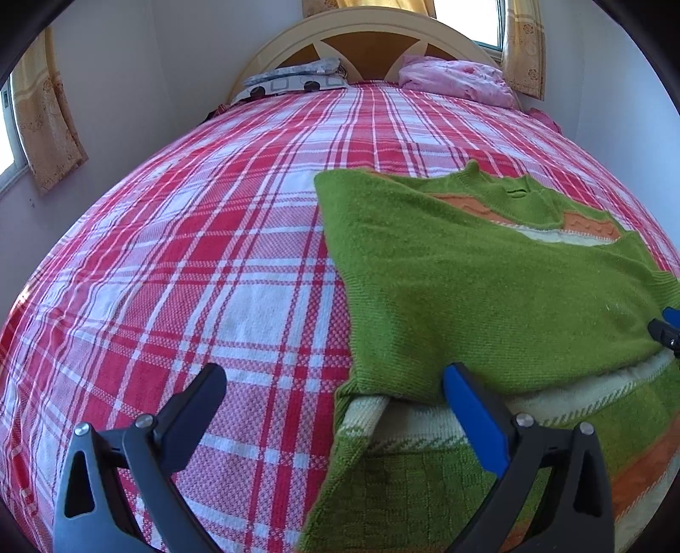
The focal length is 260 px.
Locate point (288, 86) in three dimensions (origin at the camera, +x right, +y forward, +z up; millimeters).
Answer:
(-197, 898, 903)

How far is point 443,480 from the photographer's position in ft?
0.240

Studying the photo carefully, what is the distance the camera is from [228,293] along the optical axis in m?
0.155

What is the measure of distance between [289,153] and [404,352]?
11.51 inches

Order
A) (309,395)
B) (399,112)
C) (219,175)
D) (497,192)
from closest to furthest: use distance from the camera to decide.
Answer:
(309,395) → (497,192) → (219,175) → (399,112)

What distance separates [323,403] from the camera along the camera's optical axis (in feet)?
0.350

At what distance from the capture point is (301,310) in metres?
0.141

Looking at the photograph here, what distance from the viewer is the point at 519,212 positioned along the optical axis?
0.591 feet

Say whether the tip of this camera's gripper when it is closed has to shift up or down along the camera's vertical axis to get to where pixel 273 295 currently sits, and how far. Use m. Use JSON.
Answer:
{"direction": "up", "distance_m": 0.031}

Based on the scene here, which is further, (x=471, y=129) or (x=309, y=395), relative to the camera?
(x=471, y=129)

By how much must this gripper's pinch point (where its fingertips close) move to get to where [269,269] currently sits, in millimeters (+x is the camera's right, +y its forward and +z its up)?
(-40, 34, 48)

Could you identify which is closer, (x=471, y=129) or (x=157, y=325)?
(x=157, y=325)

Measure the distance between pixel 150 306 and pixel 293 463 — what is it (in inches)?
5.68

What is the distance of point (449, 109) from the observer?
0.515 metres

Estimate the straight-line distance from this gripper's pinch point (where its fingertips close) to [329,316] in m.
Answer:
0.022

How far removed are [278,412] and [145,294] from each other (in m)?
0.142

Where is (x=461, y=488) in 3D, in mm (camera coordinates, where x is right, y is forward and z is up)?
(49, 69, -76)

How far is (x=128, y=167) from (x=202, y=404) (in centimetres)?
165.2

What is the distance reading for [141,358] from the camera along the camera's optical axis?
126 millimetres

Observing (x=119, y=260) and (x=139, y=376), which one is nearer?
(x=139, y=376)

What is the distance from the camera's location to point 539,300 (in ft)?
0.357

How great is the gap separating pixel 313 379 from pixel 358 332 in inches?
1.21

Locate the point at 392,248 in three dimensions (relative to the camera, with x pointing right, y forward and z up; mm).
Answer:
(32, 136, 22)

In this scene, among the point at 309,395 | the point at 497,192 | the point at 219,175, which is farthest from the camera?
the point at 219,175

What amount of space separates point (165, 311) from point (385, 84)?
136.4cm

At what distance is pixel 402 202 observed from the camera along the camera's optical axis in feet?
0.528

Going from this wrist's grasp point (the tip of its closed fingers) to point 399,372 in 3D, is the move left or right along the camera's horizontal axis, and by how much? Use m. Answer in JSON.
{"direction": "right", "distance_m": 0.027}
